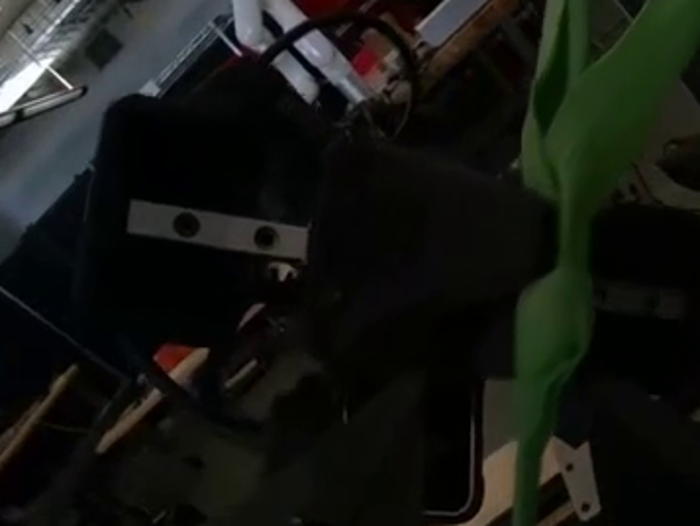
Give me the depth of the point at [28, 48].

440.8 cm

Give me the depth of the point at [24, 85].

455.5 cm

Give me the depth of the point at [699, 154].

33.9 cm

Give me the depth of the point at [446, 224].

13.4 cm

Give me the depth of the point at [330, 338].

16.0 cm

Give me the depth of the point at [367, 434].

8.0 cm

